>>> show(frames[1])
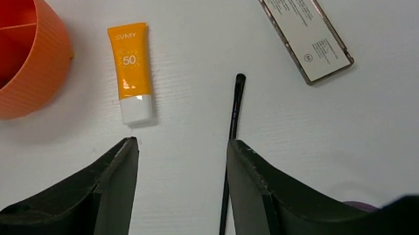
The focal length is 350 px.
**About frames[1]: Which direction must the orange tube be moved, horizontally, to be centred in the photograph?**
right

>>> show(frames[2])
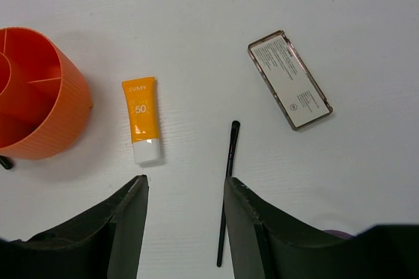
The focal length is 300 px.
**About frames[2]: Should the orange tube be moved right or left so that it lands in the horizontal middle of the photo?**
right

